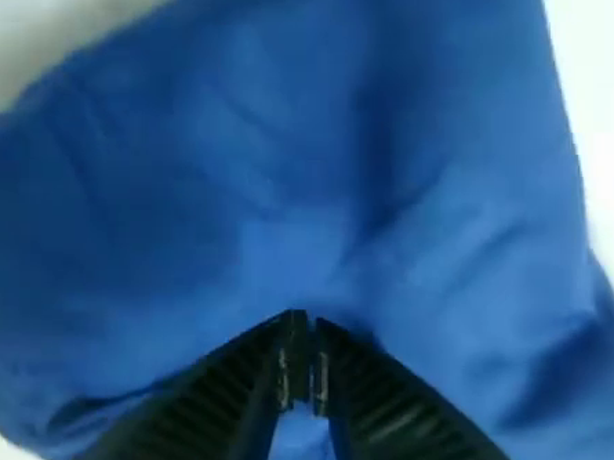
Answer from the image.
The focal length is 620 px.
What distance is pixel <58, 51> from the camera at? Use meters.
0.154m or so.
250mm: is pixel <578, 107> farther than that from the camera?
nope
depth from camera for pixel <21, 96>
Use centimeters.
Roughly 15.3cm from the viewpoint.
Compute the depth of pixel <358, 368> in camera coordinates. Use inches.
It's 4.5in away.
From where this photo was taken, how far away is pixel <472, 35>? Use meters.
Close to 0.140m.
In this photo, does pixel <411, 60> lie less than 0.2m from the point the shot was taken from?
yep
